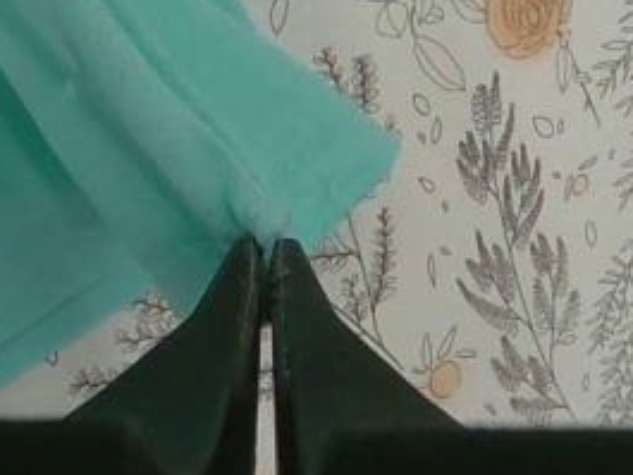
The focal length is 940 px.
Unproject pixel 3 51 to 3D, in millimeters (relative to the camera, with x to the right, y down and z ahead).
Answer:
(-59, -35, 172)

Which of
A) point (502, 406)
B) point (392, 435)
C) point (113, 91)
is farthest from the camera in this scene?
point (502, 406)

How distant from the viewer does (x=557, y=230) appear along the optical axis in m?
0.27

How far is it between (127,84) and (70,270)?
4.9 cm

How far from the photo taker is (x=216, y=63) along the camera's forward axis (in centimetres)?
18.6

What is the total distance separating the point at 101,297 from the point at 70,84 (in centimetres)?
5.2

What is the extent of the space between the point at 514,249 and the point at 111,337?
0.12 metres

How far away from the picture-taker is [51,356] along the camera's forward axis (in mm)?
208

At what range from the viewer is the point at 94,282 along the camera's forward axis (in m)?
0.20

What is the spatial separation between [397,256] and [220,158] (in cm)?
8.6

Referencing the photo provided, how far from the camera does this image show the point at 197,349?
9.7 cm

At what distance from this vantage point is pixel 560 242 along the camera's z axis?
275mm

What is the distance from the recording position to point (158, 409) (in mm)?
81

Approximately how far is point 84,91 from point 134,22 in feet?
0.05

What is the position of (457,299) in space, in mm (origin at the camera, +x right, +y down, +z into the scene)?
(38, 16, 262)

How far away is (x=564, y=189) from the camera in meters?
0.27

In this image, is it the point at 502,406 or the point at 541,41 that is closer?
the point at 541,41

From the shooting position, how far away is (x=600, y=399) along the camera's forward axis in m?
0.30

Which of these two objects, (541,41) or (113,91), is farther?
(541,41)

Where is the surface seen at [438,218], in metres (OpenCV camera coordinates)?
(0.032, -0.005, 0.251)

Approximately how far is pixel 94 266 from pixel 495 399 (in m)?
0.13

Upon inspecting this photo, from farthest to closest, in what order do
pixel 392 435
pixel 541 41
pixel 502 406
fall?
pixel 502 406
pixel 541 41
pixel 392 435

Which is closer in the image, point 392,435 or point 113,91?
point 392,435
